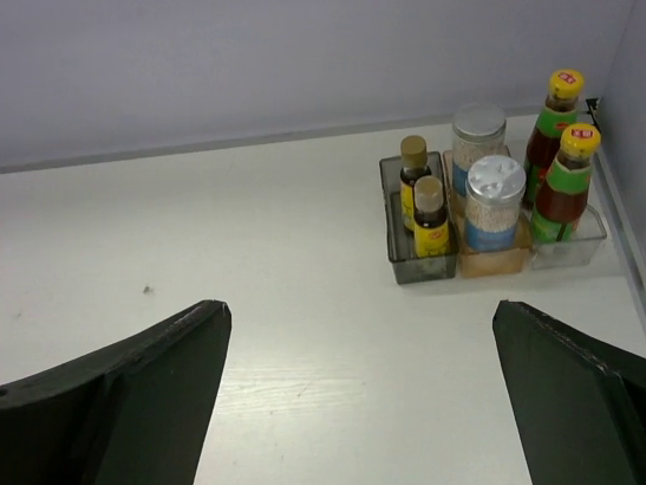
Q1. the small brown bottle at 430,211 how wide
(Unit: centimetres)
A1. About 3.5 cm, judging by the image.

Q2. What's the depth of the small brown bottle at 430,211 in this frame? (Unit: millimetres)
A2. Roughly 478 mm.

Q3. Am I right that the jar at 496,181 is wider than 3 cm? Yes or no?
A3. yes

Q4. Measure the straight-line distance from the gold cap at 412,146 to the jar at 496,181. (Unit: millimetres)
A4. Close to 97 mm.

